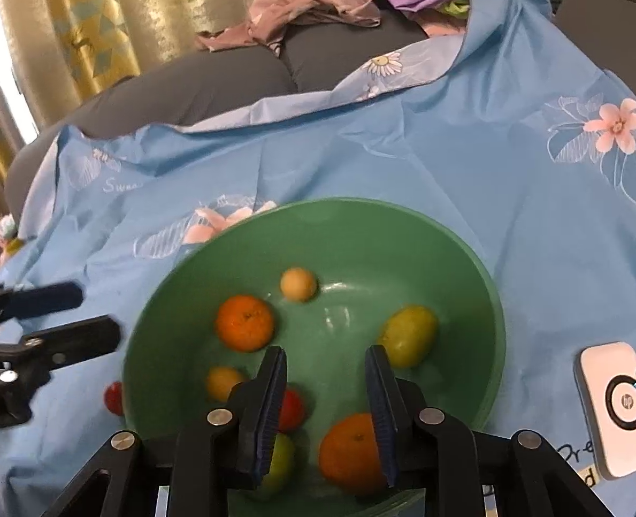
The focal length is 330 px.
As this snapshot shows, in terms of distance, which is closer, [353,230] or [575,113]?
[353,230]

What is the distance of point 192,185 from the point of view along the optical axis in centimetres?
48.3

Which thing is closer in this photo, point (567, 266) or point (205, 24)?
point (567, 266)

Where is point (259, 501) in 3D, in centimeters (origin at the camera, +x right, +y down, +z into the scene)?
(-3.3, 13.0, 14.0)

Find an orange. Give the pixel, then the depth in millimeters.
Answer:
(348,448), 140 millimeters

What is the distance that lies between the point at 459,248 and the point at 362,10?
0.526 metres

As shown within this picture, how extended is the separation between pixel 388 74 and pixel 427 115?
10.3 centimetres

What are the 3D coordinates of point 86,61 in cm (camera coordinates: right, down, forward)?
(-73.7, -62.8, 71.1)

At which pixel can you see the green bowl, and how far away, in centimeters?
(437, 245), 18.7 centimeters

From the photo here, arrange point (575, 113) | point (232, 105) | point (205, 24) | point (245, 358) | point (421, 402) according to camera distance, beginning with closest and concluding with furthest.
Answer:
point (421, 402), point (245, 358), point (575, 113), point (232, 105), point (205, 24)

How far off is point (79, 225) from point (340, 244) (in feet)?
1.616

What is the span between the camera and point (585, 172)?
327 mm

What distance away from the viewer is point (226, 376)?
201 millimetres

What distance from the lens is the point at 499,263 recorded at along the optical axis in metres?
0.255

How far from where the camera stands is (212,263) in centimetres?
23.0

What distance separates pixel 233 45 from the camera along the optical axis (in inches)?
20.88

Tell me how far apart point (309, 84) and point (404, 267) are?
47.3cm

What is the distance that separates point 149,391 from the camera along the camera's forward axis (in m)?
0.165

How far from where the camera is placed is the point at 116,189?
0.566 meters
